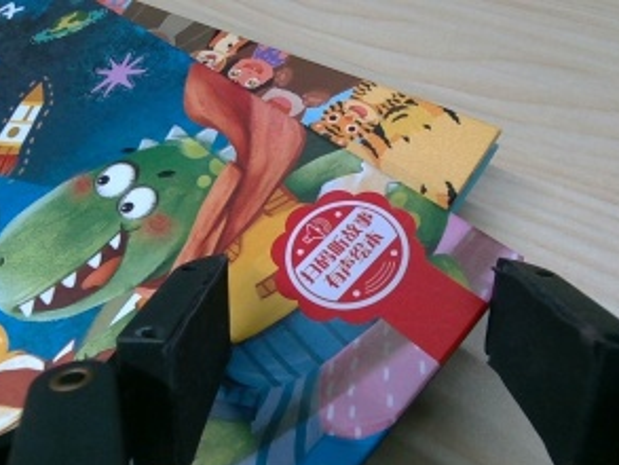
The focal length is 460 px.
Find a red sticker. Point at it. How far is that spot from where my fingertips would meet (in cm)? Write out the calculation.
Where the fingertips would meet: at (350, 280), depth ≈ 11.2 cm
Red sticker: at (355, 273), depth ≈ 9.9 cm
Ahead = object depth - fingertip depth = 9.9 - 11.2 = -1.3 cm
Right of the fingertips ≈ 0.0 cm
Down from the fingertips ≈ -0.2 cm
Distance = √(ahead² + right² + down²) = √((-1.3)² + 0.0² + (-0.2)²) = 1.3 cm
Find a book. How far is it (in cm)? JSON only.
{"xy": [79, 163], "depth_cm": 13.7}
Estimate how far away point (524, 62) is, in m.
0.187
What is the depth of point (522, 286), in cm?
8.0
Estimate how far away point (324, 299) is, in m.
0.097
